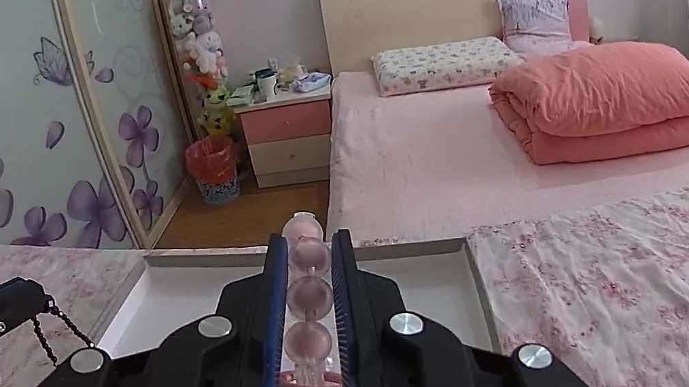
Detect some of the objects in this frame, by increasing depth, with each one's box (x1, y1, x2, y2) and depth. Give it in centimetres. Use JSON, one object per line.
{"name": "white patterned pillow", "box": [374, 37, 523, 96], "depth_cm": 170.4}
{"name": "trash bin", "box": [185, 136, 239, 205], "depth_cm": 199.3}
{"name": "pink nightstand", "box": [233, 83, 332, 187], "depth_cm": 203.8}

